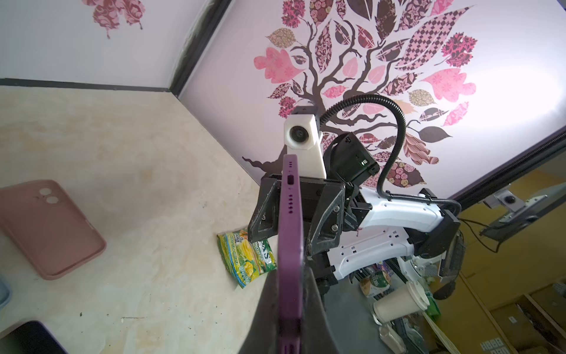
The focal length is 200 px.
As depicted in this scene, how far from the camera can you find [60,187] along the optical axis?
343mm

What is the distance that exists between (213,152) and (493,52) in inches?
35.57

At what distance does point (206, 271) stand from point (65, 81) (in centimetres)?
57.2

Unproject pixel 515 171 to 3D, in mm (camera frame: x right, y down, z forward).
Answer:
(705, 10, 606)

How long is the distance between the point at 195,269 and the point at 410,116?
0.74 meters

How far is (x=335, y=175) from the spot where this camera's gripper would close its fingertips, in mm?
220

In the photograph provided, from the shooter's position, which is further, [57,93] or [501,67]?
[501,67]

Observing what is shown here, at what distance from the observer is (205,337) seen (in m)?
0.35

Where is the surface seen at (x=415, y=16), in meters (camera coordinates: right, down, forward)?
(0.383, -0.423, 0.585)

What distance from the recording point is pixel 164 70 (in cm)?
74.1

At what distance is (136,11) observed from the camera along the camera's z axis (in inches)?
21.06

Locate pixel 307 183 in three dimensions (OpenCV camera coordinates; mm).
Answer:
(26, 16, 233)

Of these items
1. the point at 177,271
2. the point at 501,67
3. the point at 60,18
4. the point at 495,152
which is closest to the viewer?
the point at 177,271

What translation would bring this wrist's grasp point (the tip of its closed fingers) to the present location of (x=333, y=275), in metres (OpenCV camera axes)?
(0.121, 0.200, 0.403)

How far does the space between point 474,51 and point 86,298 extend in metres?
1.01

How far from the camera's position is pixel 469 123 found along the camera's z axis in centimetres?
62.3

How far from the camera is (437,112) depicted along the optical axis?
0.64 metres

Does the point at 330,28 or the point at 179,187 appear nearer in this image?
the point at 179,187

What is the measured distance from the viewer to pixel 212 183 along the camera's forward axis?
60.9 cm

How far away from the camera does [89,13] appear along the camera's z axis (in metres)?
0.46

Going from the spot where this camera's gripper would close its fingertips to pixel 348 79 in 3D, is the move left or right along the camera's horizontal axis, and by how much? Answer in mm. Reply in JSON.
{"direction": "right", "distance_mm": 211}

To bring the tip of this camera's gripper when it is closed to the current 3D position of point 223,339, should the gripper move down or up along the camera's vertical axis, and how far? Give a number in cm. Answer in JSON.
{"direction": "down", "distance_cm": 24.9}

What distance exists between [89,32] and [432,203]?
0.88 m

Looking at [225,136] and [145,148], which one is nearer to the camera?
[145,148]

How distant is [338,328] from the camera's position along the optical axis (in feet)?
1.94

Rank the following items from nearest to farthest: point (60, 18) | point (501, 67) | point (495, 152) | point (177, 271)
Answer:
point (177, 271) < point (60, 18) < point (501, 67) < point (495, 152)

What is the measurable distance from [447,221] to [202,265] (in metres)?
0.51
